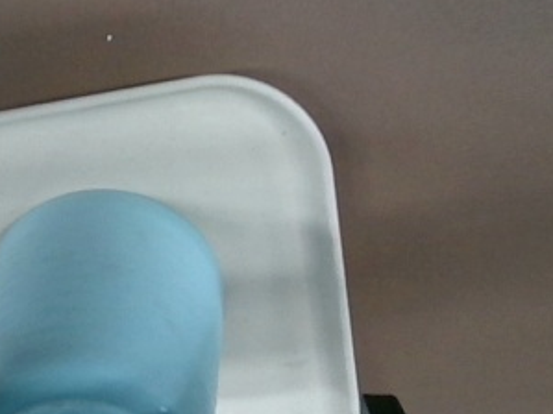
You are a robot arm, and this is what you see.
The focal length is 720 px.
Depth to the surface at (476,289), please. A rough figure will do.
251 mm.
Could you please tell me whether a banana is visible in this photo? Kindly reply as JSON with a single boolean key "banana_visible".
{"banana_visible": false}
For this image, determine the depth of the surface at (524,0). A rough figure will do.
220 mm.
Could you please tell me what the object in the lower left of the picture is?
A light blue, cup-like object
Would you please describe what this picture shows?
A light blue, rounded object, possibly an upside-down cup, sits on a white tray with rounded corners, which rests on a plain brown surface.
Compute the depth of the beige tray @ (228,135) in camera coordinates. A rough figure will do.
216 mm.
